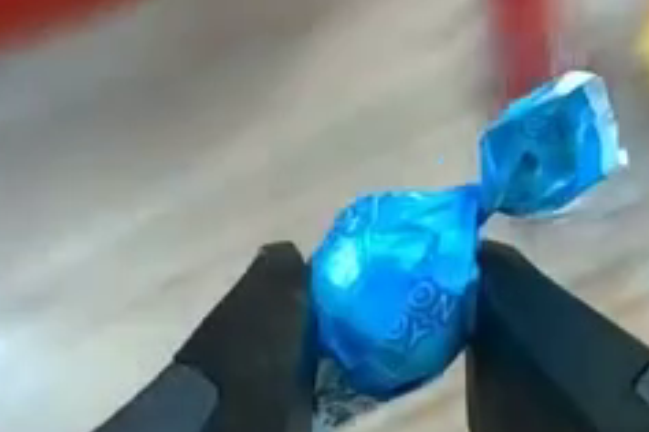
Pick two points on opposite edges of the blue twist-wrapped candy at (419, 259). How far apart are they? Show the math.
Actual size ≈ 4.2 cm
Edge pixels: (321, 375), (579, 74)
Size in pixels = √((579 − 321)² + (375 − 74)²) = 396 px
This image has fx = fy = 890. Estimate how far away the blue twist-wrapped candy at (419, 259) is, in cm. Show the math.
Depth = focal length × actual size ÷ size in pixels = 890 × 4.2 ÷ 396 = 9.4 cm
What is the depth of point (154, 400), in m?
0.067
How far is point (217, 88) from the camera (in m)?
0.137
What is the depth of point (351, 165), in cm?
14.0
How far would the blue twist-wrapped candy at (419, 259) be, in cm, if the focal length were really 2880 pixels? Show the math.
Depth = focal length × actual size ÷ size in pixels = 2880 × 4.2 ÷ 396 = 30.5 cm
